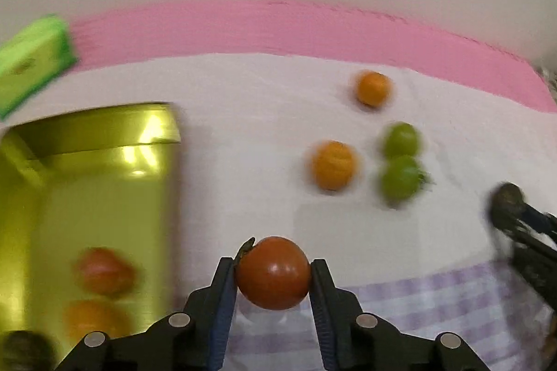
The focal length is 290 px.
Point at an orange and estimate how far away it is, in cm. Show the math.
Position in the image: (333, 161)
Edge pixels: (333, 141), (333, 190)
Size in pixels = 190 - 141 = 49 px
Real size ~ 3.5 cm
Depth = focal length * real size / size in pixels = 290 * 3.5 / 49 = 20.7 cm
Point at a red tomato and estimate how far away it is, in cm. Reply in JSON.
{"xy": [273, 274], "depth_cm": 10.5}
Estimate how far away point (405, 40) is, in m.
0.344
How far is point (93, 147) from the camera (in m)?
0.205
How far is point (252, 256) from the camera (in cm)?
10.9
